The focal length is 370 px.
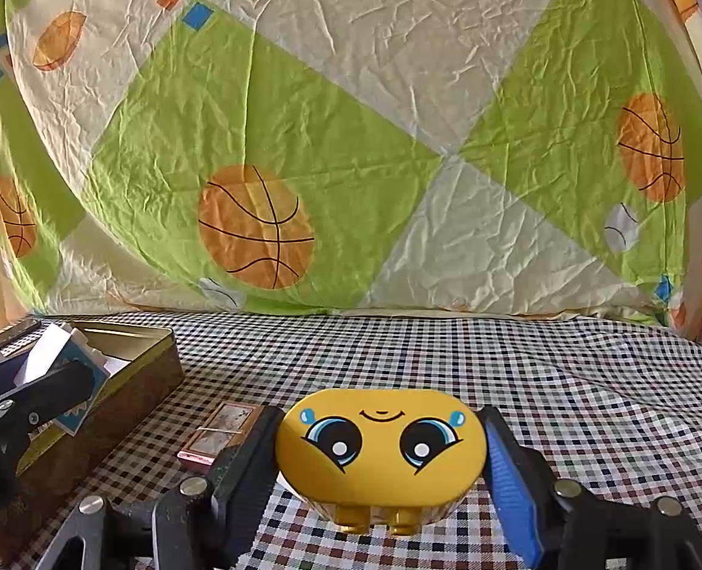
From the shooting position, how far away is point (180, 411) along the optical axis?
29.2 centimetres

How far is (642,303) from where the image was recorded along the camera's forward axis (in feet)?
1.35

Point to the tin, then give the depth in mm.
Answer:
[144,377], 284 mm

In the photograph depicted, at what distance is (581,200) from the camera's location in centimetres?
40.1

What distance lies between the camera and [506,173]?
0.41 meters

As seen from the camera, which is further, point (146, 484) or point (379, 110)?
point (379, 110)

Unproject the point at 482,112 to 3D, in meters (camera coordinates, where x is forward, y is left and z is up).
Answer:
(0.390, -0.151, 0.210)

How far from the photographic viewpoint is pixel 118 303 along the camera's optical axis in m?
0.53

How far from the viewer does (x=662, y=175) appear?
364 millimetres

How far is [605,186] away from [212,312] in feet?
1.90

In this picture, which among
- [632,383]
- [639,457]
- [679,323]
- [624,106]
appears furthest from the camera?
[679,323]

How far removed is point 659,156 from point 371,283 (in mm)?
446

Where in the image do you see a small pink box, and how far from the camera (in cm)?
(218,431), 24.2 cm

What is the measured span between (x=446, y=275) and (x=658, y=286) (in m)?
0.33

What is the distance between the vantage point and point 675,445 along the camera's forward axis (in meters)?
0.19

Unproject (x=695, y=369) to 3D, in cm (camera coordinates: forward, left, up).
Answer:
(29.1, -40.7, -9.1)

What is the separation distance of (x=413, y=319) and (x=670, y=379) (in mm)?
332

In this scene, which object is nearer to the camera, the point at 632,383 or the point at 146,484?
the point at 146,484

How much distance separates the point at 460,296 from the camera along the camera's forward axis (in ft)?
1.50
